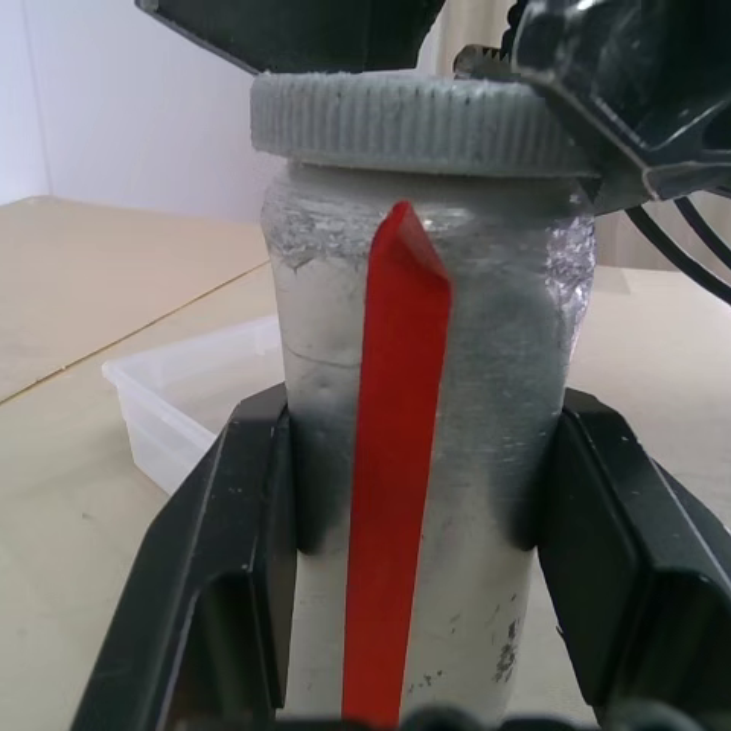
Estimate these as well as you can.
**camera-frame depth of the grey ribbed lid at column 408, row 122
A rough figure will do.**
6 cm

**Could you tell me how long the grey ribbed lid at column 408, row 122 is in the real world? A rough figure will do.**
4 cm

